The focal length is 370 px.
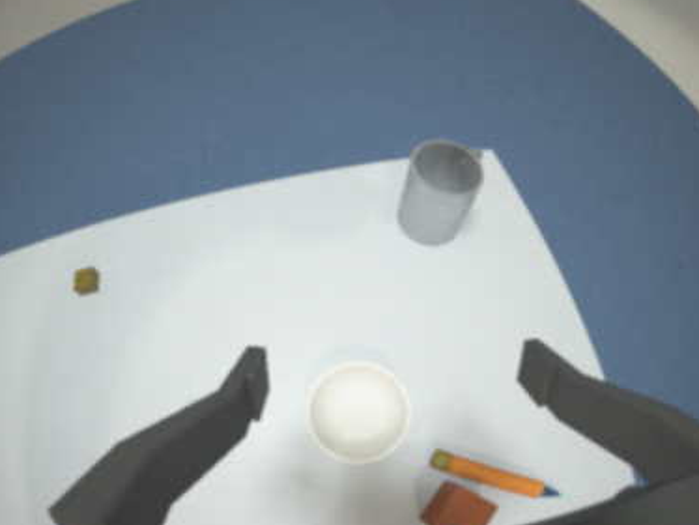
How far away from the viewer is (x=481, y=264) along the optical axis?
13.53 inches

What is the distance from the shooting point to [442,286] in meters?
0.331

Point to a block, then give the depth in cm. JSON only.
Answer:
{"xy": [456, 510], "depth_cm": 20.7}

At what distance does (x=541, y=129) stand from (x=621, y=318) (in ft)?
3.885

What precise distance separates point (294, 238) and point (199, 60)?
95.30 inches

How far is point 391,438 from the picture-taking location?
254 mm

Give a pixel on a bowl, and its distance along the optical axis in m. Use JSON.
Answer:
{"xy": [357, 411], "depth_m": 0.272}

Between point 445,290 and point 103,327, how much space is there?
33.0cm

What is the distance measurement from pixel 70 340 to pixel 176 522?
202mm

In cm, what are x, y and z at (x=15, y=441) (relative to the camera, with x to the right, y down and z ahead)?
(-33.7, 17.9, 22.8)

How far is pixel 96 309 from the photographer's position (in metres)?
0.303

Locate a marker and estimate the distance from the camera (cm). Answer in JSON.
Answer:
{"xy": [490, 475], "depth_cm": 23.7}

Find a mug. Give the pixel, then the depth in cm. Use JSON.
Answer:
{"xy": [430, 206], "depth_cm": 30.0}

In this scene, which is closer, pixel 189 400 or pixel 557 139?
pixel 189 400

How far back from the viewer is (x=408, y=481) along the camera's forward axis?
0.818 feet

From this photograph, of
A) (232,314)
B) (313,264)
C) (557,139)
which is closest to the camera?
(232,314)

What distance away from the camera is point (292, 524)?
229mm

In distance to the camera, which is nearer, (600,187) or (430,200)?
(430,200)

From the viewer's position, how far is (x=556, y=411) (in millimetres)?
93

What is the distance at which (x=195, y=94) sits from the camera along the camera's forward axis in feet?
6.250

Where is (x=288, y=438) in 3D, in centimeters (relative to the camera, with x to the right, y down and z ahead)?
(-4.8, 13.8, 26.3)
